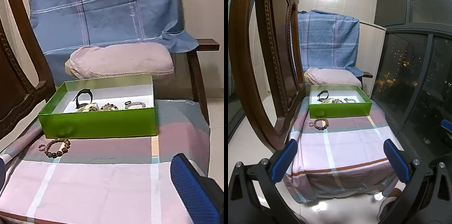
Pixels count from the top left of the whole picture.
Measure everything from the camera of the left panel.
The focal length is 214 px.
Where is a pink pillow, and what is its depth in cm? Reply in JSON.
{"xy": [120, 61], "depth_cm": 73.8}
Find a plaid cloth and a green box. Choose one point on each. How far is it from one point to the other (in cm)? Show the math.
Plaid cloth: pixel (99, 185), depth ~ 36.1 cm
Green box: pixel (99, 124), depth ~ 47.5 cm
Offset across the image ~ 9.7 cm
Depth offset = 47.5 - 36.1 = 11.4 cm
Distance = sqrt(offset across the image**2 + depth offset**2) = sqrt(9.7**2 + 11.4**2) = 15.0 cm
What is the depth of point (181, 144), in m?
0.404
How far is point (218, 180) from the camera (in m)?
0.743
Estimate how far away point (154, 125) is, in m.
0.444
